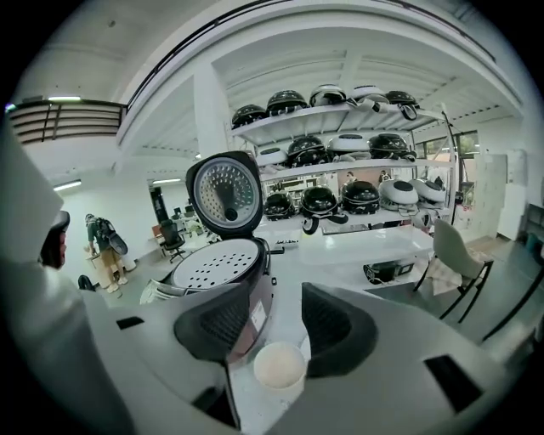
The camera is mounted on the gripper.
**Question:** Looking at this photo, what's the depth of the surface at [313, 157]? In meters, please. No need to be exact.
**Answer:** approximately 0.84 meters

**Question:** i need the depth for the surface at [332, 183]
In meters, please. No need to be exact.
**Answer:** approximately 5.41 meters

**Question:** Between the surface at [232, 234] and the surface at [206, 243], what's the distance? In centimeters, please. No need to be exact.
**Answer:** approximately 159 centimeters

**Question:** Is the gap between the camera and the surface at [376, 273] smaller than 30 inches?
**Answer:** nope

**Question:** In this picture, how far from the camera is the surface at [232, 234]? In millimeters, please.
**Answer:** approximately 446 millimeters

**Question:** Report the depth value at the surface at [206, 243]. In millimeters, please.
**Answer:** approximately 1747 millimeters

